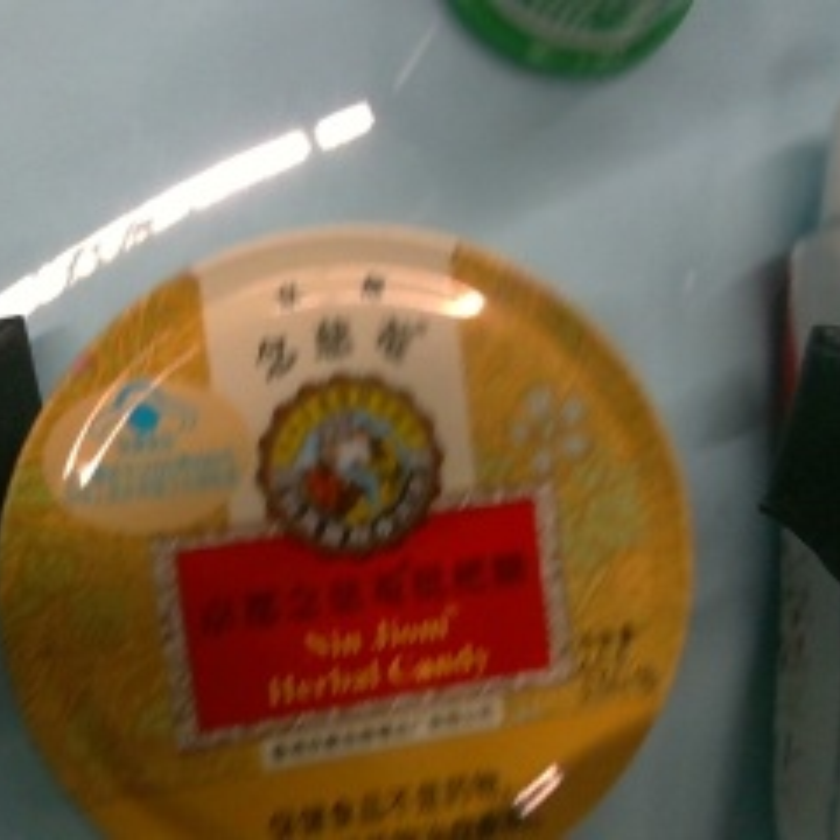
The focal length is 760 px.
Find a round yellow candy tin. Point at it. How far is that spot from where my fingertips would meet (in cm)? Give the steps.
Where the fingertips would meet: at (394, 387), depth ≈ 10.8 cm
Round yellow candy tin: at (341, 565), depth ≈ 7.1 cm
Forward = object depth - fingertip depth = 7.1 - 10.8 = -3.7 cm
Right of the fingertips ≈ -0.7 cm
Down from the fingertips ≈ 1.8 cm
Straight-line distance = √(forward² + right² + down²) = √((-3.7)² + (-0.7)² + 1.8²) = 4.2 cm
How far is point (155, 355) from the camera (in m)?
0.069
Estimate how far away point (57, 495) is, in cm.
6.7
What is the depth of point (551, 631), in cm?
7.4
